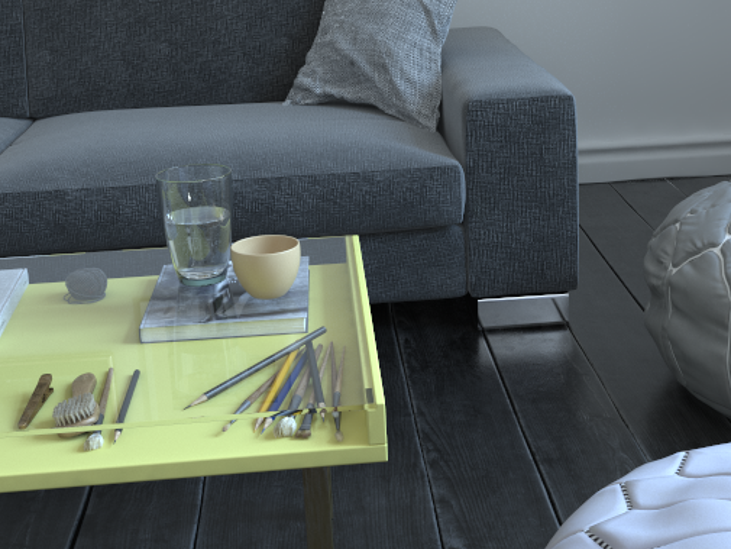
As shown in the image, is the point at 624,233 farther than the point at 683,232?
Yes

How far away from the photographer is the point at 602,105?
3601mm

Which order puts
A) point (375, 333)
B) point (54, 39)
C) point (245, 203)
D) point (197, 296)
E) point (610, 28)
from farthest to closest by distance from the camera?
point (197, 296) > point (610, 28) > point (54, 39) > point (375, 333) > point (245, 203)

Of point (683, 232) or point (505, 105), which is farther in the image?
point (505, 105)

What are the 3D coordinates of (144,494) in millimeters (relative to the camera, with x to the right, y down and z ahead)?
(-337, 335, 2001)

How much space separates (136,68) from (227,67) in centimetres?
22

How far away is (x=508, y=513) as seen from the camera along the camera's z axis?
1.88 m

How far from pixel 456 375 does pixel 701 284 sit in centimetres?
54

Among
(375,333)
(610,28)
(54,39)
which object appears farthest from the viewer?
(610,28)

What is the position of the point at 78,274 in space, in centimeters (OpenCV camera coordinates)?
(-240, -1, 1089)

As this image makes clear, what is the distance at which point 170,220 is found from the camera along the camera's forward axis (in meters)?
1.64

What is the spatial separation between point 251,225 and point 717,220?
871 mm

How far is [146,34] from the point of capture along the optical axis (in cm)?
305

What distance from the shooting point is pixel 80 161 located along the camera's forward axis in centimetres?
249

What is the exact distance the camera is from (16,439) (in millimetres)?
1371

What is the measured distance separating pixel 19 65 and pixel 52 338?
26.1 ft

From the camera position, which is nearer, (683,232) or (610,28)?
(683,232)

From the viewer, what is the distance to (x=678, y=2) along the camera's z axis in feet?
11.6

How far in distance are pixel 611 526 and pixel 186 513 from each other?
0.96 meters

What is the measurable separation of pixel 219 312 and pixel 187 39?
817 centimetres

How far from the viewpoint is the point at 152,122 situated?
2811 millimetres

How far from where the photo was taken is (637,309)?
2651 mm

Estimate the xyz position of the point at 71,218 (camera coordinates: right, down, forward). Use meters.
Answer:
(-0.54, -0.11, 2.40)
